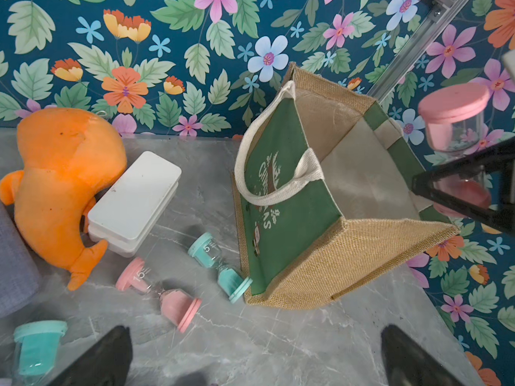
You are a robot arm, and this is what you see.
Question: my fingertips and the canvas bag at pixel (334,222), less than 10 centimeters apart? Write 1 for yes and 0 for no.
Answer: 0

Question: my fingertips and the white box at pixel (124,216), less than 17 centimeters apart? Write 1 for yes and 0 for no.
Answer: 0

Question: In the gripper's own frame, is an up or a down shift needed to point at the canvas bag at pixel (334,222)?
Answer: down

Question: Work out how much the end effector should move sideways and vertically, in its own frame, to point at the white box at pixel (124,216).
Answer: left: 17.7 centimeters; down: 8.8 centimeters

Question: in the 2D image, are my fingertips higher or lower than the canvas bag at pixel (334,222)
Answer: lower

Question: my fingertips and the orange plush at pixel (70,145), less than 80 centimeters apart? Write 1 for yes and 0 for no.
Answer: 1

